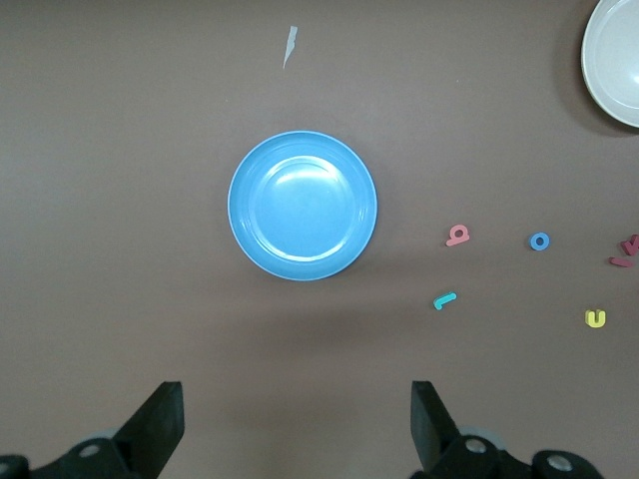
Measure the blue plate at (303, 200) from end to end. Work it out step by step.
Physical span ~ 19.9 cm
Opposite edges: (302, 131), (302, 279)
Apparent span = 279 - 131 = 148 px
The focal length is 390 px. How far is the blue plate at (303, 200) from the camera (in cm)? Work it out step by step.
Distance from the camera = focal length * physical span / apparent span = 390 * 19.9 / 148 = 52.4 cm
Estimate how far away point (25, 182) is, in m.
0.544
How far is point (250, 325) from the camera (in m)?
0.563
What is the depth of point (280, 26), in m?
0.503
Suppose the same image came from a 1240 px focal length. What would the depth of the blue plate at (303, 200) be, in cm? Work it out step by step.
Distance from the camera = focal length * physical span / apparent span = 1240 * 19.9 / 148 = 166.7 cm
